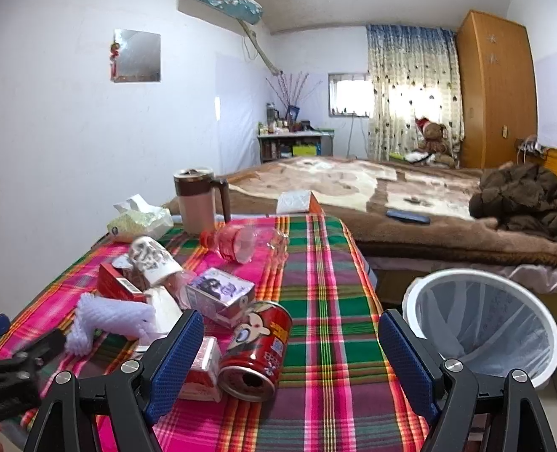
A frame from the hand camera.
point (95,276) distance from viewpoint: 0.38 m
point (354,168) distance from lens: 1.54 m
point (126,250)–point (354,168) distance: 1.38 m
